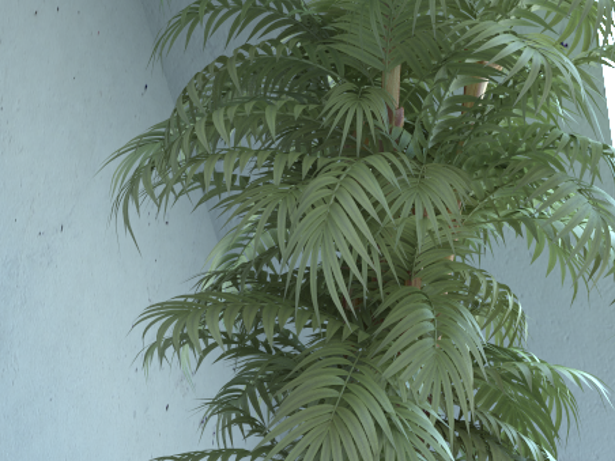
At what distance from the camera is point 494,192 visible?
184 centimetres

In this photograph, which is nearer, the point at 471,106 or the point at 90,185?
the point at 471,106

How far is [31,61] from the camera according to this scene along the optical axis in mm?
2653

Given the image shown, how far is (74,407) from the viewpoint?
283 cm

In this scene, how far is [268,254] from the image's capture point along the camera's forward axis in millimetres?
1848

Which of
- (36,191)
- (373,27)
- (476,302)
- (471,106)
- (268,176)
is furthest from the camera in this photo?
(36,191)

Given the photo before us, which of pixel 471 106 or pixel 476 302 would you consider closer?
pixel 471 106

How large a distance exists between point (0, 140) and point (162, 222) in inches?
23.8

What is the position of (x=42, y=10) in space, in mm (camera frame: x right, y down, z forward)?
(-591, -492, 2673)

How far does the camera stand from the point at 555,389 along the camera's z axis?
200cm

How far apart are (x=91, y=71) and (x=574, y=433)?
4.87 feet

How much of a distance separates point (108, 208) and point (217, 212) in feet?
1.36

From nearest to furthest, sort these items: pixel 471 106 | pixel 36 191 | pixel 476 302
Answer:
pixel 471 106, pixel 476 302, pixel 36 191

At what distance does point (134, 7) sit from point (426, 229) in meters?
1.52

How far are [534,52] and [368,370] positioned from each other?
452 millimetres

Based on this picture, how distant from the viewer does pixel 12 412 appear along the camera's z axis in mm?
2656

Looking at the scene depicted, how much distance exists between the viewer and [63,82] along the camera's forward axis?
2741 millimetres

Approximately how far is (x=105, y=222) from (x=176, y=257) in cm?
30

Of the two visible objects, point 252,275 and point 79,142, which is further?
point 79,142

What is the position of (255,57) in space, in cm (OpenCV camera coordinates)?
(-8, -27, 187)

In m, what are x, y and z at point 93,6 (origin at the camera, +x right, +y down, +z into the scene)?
(-0.50, -0.53, 2.82)

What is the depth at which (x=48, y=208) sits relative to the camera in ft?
8.92

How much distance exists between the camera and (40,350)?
8.92 feet
